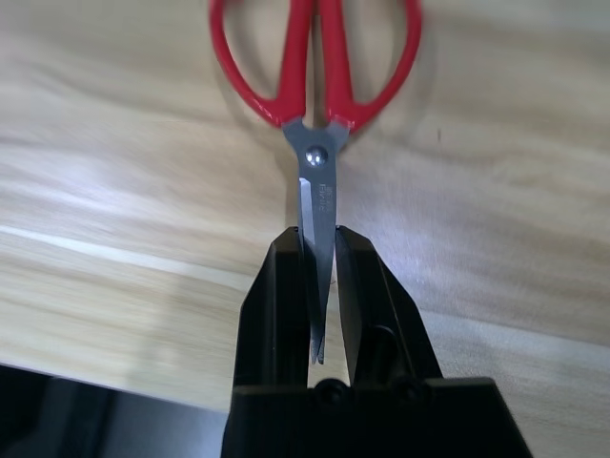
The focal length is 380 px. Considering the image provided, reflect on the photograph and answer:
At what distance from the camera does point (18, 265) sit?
170 mm

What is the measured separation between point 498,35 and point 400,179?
0.080m

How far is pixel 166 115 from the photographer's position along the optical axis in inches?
6.88

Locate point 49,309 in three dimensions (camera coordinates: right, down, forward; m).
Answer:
(-0.114, 0.036, 0.165)

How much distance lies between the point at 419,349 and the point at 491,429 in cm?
2.3

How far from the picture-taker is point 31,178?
0.176m

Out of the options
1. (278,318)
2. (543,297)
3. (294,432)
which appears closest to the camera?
(294,432)

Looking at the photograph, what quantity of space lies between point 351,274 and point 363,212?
67mm

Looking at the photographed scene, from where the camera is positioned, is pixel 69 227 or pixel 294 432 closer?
pixel 294 432

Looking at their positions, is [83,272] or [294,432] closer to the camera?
[294,432]

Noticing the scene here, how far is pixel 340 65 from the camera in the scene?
0.156 metres

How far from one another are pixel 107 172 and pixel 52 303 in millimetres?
64

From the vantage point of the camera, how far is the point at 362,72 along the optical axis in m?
0.172

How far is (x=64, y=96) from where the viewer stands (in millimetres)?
181

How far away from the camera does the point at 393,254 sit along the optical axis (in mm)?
164

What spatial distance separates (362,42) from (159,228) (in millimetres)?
127

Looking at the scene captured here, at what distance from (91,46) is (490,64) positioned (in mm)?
189

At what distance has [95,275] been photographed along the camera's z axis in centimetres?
16.7

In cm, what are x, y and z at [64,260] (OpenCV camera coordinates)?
(-10.9, 1.4, 16.9)

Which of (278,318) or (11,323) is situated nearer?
(278,318)

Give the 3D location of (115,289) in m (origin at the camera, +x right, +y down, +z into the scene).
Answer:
(-0.083, 0.027, 0.165)

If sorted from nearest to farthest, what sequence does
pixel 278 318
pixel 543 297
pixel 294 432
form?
pixel 294 432 → pixel 278 318 → pixel 543 297

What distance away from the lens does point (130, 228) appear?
0.554 feet
